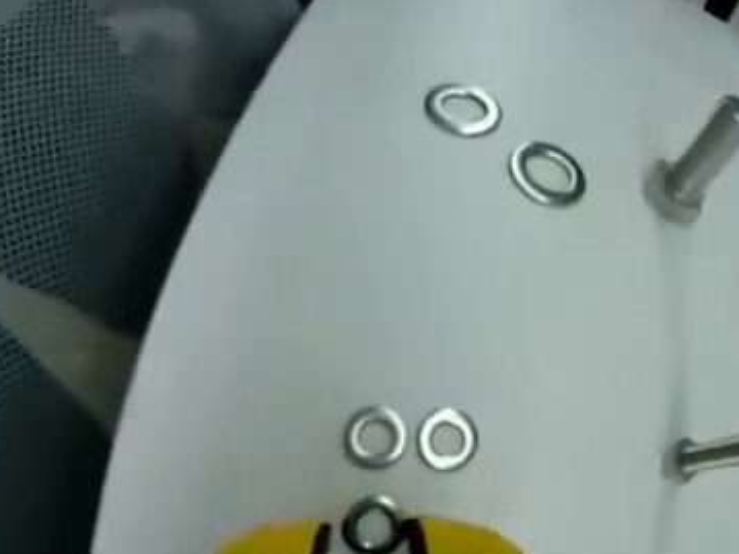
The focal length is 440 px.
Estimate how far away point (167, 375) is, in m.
0.143
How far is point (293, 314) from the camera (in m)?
0.149
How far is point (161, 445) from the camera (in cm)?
13.4
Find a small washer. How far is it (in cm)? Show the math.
Pixel: (443, 419)
Edges: (447, 408), (447, 470)
Size in pixels = 470 - 408 = 62 px
Actual size ≈ 2.0 cm
Distance = focal length · actual size / size in pixels = 440 · 2.0 / 62 = 14.2 cm
